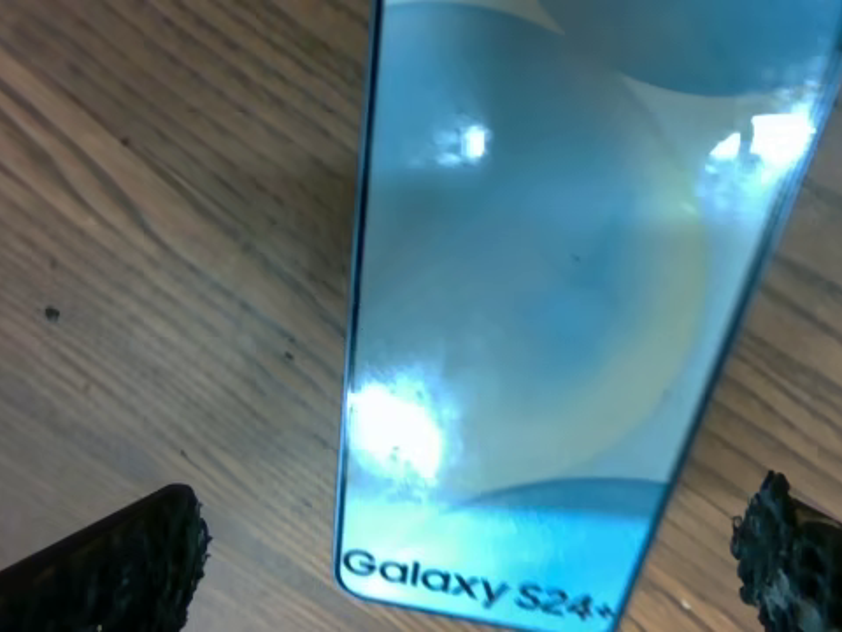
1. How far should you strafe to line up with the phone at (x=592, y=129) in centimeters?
Right 1.9cm.
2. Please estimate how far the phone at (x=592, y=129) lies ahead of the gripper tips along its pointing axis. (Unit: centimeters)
2.9cm.
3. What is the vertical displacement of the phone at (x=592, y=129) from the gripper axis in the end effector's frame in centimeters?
Up 5.9cm.
